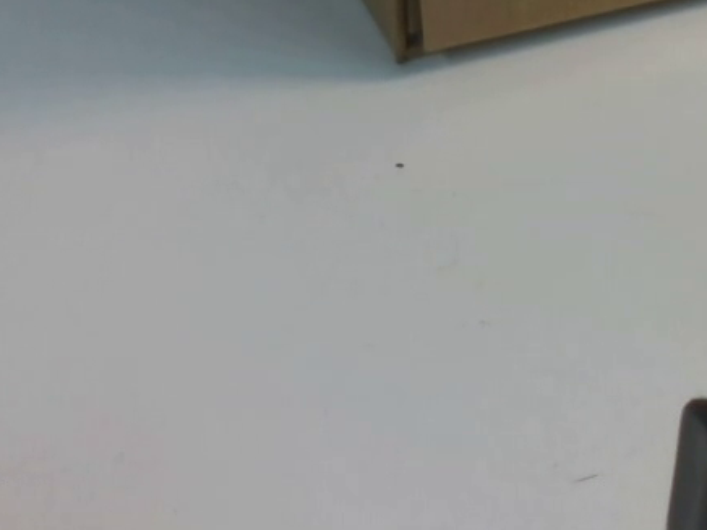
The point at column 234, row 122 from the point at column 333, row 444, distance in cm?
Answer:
16.1 centimeters
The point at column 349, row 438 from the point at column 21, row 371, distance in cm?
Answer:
10.3 centimeters
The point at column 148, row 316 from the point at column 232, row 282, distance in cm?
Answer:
2.8 centimeters
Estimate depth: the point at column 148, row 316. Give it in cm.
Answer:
31.0 centimeters
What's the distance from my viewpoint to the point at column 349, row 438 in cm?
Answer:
26.9 centimeters
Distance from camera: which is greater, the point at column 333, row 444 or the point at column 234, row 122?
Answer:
The point at column 234, row 122
